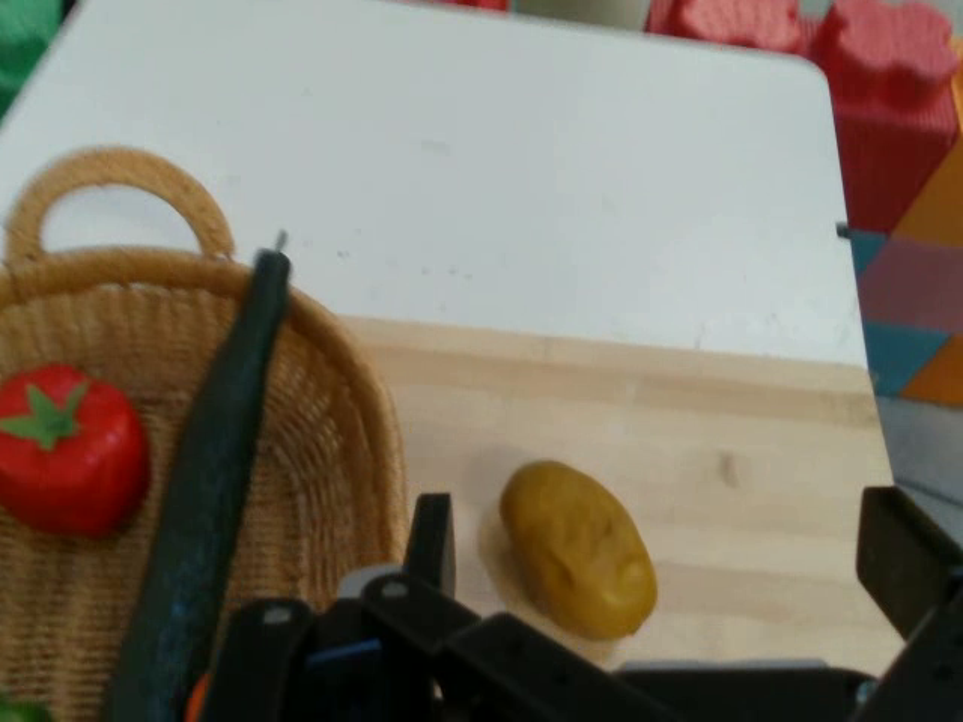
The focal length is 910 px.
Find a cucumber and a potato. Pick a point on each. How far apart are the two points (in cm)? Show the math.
Cucumber: pixel (202, 498), depth ≈ 39.1 cm
Potato: pixel (577, 546), depth ≈ 40.6 cm
Difference across the image ≈ 16.4 cm
Depth difference = 40.6 − 39.1 = 1.5 cm
Distance = √(difference across the image² + depth difference²) = √(16.4² + 1.5²) = 16.5 cm
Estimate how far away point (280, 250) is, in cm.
59.0
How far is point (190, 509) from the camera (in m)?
0.390
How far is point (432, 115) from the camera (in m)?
0.685
